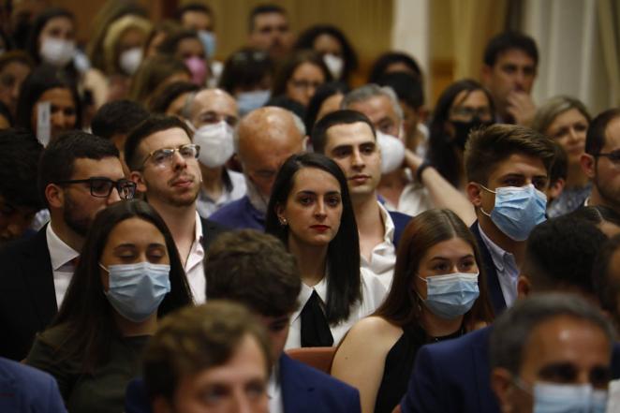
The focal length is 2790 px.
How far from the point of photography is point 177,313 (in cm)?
704

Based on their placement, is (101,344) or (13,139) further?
(13,139)

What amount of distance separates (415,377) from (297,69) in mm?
9675

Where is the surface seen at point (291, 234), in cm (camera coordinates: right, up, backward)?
(-8, -12, -1173)

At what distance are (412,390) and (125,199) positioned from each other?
1892 mm

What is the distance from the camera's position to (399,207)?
49.2 ft

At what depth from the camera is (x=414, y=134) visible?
1705 cm

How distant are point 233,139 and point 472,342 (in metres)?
6.24

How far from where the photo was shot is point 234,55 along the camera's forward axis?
19.0 m

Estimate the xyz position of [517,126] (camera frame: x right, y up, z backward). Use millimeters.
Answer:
(885, 340, -11891)

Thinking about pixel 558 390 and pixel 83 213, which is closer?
pixel 558 390

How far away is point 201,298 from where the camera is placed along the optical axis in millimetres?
11695

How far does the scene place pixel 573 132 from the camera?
586 inches

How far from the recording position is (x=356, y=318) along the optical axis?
1127 cm

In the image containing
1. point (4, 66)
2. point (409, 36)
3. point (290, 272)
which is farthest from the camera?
point (409, 36)

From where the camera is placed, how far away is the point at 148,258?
31.8ft

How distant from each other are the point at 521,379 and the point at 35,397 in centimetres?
152

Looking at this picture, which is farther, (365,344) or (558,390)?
(365,344)

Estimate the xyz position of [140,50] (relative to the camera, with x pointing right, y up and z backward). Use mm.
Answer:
(-1300, 1197, -21312)

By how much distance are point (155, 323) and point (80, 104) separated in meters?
6.35

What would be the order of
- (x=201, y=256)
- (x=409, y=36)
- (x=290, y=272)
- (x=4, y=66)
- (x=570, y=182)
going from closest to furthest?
(x=290, y=272), (x=201, y=256), (x=570, y=182), (x=4, y=66), (x=409, y=36)

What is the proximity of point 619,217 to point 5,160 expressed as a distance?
3.33 m

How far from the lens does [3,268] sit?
1073 centimetres
